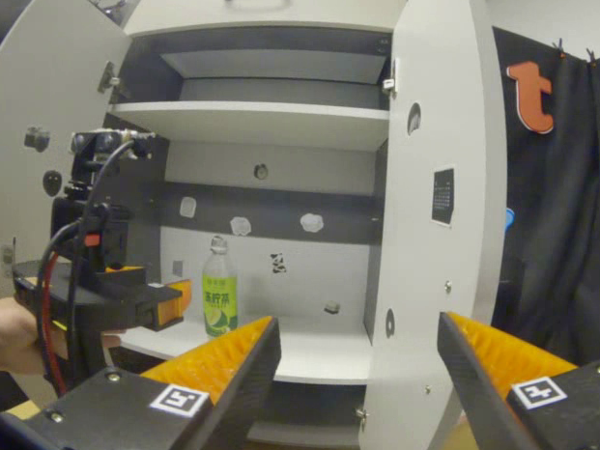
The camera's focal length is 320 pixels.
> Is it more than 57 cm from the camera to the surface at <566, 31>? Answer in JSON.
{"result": true}
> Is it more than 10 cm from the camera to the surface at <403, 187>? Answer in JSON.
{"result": true}
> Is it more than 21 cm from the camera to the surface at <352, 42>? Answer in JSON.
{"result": true}
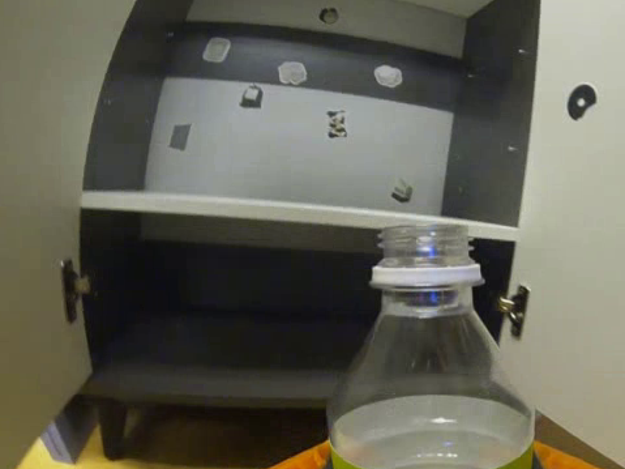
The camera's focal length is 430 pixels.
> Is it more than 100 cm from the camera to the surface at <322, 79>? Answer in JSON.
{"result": false}
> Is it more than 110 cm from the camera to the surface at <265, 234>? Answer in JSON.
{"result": false}
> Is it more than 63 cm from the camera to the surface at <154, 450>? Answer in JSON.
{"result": false}
